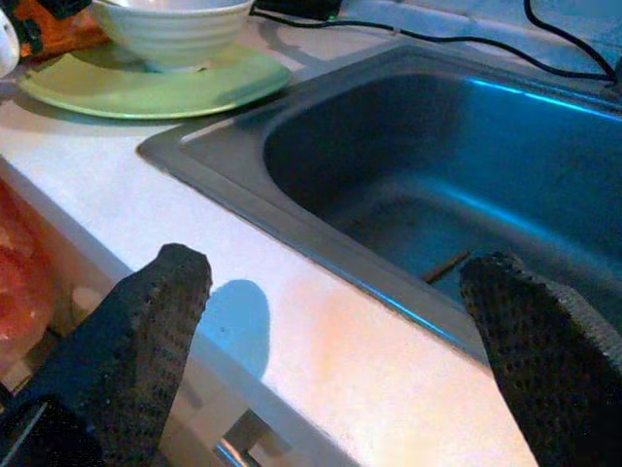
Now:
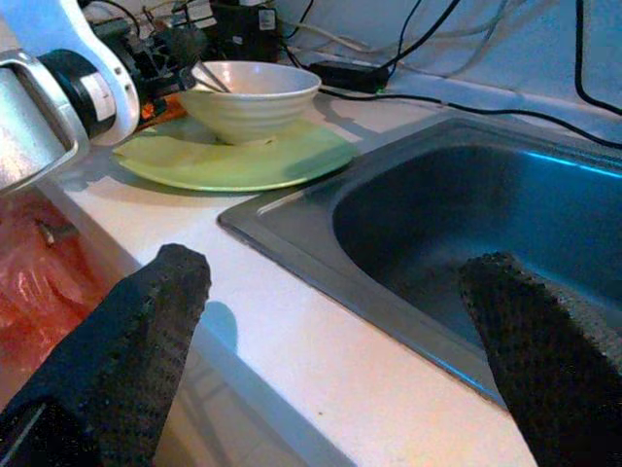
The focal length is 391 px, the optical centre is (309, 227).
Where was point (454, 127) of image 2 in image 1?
[404, 55]
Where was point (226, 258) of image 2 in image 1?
[141, 188]
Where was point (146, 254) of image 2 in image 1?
[50, 186]
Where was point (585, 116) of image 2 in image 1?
[535, 42]
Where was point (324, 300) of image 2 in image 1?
[242, 227]
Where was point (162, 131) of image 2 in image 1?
[77, 55]
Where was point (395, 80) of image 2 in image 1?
[348, 6]
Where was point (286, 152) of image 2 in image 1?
[218, 79]
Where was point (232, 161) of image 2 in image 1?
[157, 88]
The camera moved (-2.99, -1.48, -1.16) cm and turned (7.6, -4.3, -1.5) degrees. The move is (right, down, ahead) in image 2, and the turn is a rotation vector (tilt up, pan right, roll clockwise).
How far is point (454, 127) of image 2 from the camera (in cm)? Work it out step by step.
Same point in image 1: (404, 55)
Lens distortion: small
With the camera's turn undone = (404, 55) rotated by (-7.6, 4.3, 1.5) degrees = (434, 114)
Disparity in x = 434 - 454 = -20 px
Pixels from centre = 434 - 309 = 125 px
Depth = (focal length * move right - pixels from centre * move ahead) / disparity = (391 * (-2.99) - 125 * (-1.16)) / (-20) = (-1169.09 - (-145)) / (-20) = -1024.09 / (-20) = 51.2 cm
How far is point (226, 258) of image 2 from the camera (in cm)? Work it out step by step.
Same point in image 1: (141, 188)
Lens distortion: small
With the camera's turn undone = (141, 188) rotated by (-7.6, 4.3, 1.5) degrees = (176, 237)
Disparity in x = 176 - 226 = -50 px
Pixels from centre = 176 - 309 = -133 px
Depth = (focal length * move right - pixels from centre * move ahead) / disparity = (391 * (-2.99) - (-133) * (-1.16)) / (-50) = (-1169.09 - 154.28) / (-50) = -1323.37 / (-50) = 26.5 cm
